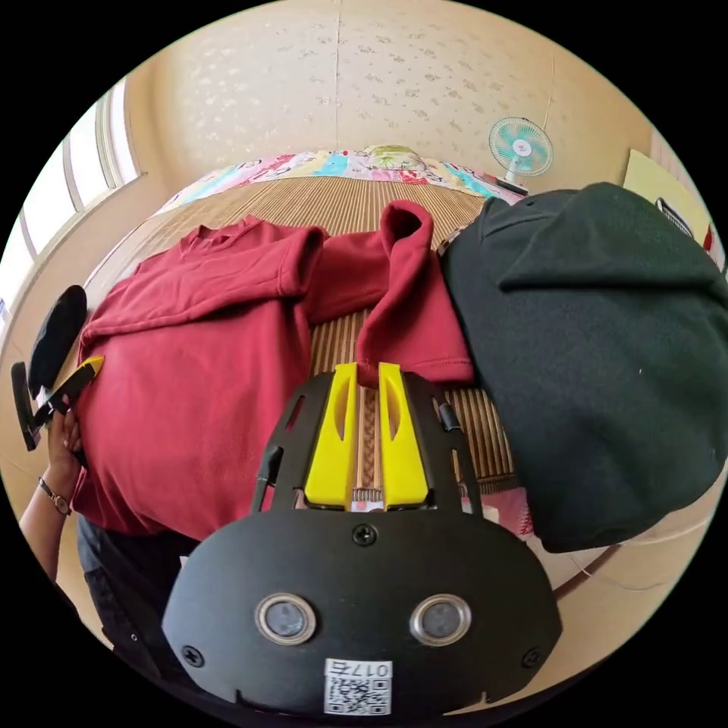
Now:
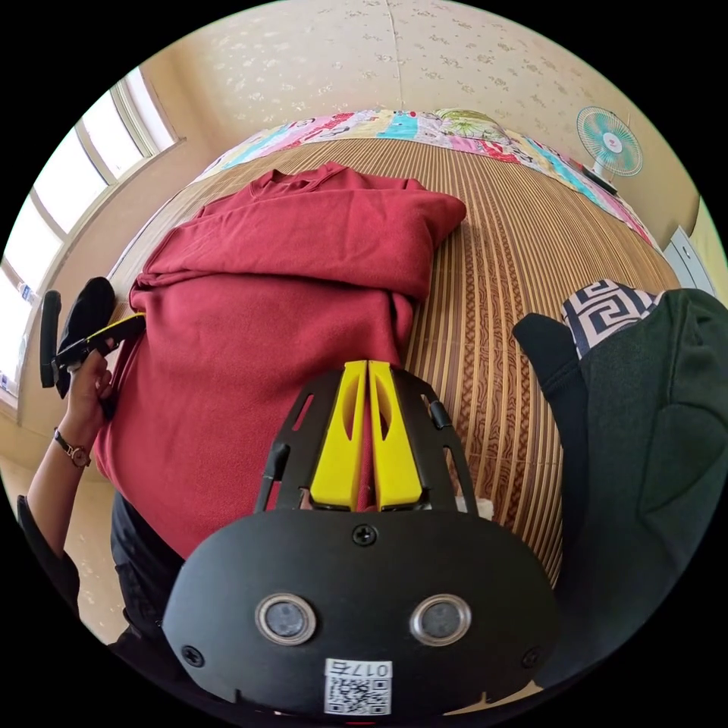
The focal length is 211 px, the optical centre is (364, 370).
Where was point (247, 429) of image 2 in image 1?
[215, 346]
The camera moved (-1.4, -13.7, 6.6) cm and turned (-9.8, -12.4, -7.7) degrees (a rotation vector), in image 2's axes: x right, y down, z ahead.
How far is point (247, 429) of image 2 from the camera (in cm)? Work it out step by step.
Match in image 1: (215, 346)
Lens distortion: too large to triangulate
Depth ≈ 16.4 cm
